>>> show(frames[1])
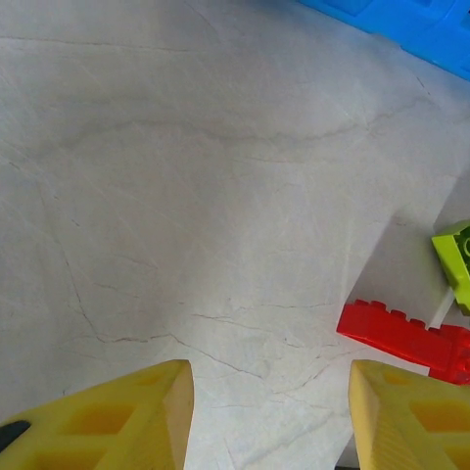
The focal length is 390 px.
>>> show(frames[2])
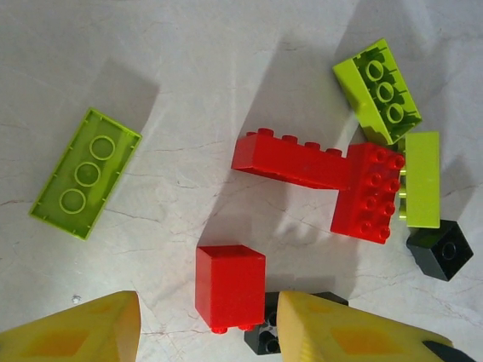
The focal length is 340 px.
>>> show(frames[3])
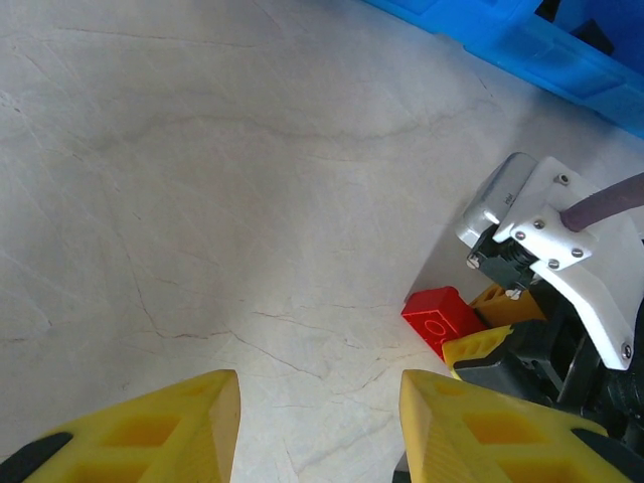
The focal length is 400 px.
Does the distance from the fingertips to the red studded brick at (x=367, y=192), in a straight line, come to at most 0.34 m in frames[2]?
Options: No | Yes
Yes
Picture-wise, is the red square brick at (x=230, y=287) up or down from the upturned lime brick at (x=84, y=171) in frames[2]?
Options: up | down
down
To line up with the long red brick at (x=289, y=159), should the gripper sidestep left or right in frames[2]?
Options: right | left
right
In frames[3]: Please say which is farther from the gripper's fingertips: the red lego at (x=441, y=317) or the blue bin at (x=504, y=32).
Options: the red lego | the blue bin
the blue bin
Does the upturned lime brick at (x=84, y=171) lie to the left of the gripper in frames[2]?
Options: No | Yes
Yes
